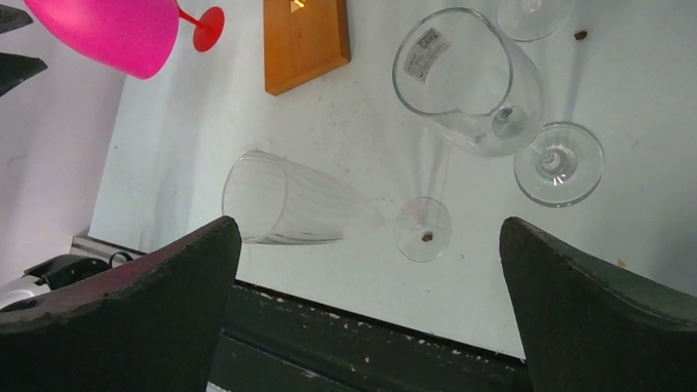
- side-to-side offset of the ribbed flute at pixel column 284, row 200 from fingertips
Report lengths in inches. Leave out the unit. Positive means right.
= -1.7
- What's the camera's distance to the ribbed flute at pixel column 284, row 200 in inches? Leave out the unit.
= 9.2
